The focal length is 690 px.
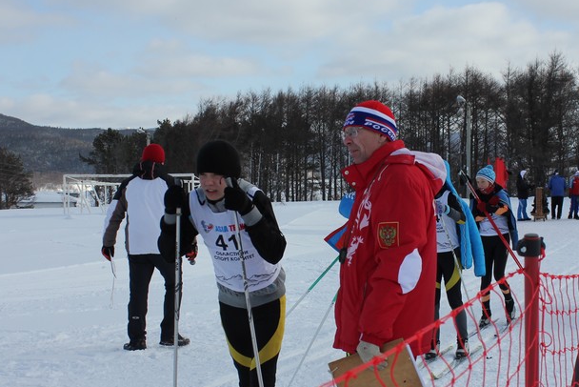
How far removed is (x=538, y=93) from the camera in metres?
43.5

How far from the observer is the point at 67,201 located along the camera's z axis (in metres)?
26.3

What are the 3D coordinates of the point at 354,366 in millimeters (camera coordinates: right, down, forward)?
(270, 716, 2828)

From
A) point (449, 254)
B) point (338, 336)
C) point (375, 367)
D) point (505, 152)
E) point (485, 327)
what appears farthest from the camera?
point (505, 152)

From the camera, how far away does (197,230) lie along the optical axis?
161 inches

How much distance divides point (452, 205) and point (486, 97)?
144ft

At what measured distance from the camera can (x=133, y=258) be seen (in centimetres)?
687

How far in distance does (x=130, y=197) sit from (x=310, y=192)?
4556cm

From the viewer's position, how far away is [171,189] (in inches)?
157

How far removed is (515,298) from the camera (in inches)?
349

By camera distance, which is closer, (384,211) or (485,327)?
(384,211)

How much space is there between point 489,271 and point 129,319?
4023 millimetres

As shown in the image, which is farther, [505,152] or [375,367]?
[505,152]

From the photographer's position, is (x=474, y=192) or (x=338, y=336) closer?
(x=338, y=336)

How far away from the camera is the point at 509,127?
145ft

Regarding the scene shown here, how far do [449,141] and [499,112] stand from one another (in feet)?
16.4

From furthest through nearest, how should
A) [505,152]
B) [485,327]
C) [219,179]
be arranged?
[505,152] > [485,327] > [219,179]

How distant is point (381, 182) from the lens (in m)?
2.95

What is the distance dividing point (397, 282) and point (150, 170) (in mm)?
4434

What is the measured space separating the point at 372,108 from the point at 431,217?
23.0 inches

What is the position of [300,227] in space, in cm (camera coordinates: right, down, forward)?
(34, 101, 2071)

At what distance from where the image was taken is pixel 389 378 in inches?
104

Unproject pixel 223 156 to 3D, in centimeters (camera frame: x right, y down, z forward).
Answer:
(-34, -19, 366)
